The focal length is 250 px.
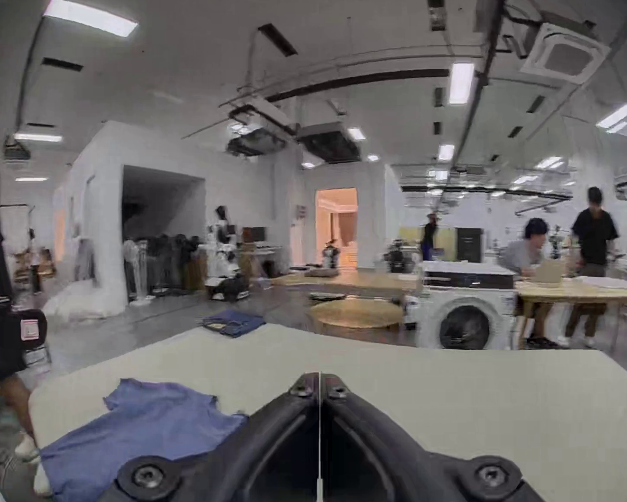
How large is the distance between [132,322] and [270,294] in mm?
2484

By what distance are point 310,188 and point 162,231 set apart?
13.374 ft

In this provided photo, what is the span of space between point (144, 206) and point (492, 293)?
7186 millimetres

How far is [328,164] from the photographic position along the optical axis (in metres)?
6.550

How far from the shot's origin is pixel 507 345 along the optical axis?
110.7 centimetres

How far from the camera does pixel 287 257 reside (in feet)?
20.944

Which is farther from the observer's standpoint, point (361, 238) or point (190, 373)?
point (361, 238)

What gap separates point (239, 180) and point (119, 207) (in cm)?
311.8

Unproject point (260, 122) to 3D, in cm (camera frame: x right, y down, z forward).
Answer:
(-128.0, -311.6, 540.5)

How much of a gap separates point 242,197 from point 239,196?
0.311 ft

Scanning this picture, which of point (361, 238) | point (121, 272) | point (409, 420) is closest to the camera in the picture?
point (409, 420)

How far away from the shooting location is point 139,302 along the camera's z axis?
3.584m

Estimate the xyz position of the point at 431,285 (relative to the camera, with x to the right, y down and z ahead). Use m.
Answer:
(0.682, 0.194, 1.310)

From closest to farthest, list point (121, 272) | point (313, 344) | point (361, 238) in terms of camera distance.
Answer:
point (313, 344) < point (121, 272) < point (361, 238)

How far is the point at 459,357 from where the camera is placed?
31.55 inches

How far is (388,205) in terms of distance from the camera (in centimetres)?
627.3

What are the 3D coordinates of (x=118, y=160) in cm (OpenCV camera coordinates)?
(-312.5, -150.5, 301.0)

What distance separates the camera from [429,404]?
0.547m

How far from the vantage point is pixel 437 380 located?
663mm

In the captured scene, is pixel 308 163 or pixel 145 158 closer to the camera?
pixel 145 158

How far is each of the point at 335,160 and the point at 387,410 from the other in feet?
20.990

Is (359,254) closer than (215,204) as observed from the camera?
No

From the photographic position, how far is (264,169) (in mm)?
6537
